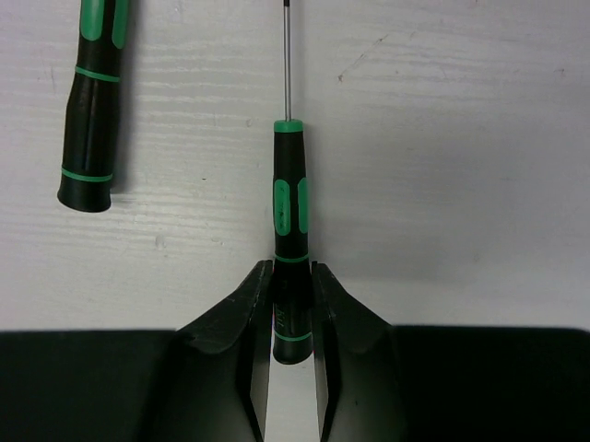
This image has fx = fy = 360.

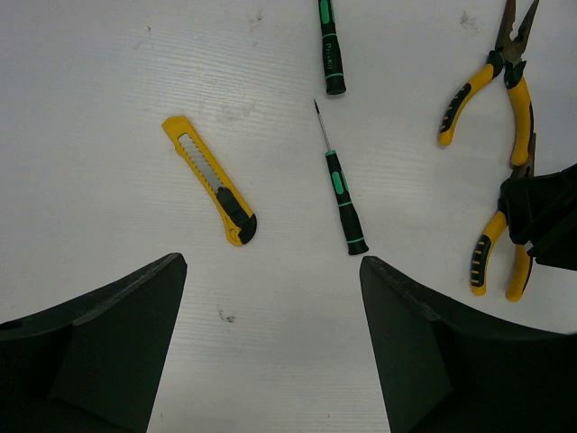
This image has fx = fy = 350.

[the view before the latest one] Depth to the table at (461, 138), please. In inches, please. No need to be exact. I'd estimate 5 inches.
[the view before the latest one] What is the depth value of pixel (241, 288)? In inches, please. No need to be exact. I'd say 4 inches.
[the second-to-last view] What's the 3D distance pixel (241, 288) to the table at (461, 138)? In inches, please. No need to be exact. Roughly 4 inches in a straight line.
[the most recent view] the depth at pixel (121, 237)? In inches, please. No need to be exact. It's 12 inches away.
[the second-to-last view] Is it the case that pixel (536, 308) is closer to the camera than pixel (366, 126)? No.
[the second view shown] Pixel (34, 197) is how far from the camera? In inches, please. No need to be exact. Looks like 12 inches.
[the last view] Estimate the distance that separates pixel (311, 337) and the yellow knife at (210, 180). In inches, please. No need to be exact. That's roughly 7 inches.
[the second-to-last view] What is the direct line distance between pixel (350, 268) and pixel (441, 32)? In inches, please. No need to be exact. Straight line: 4 inches.
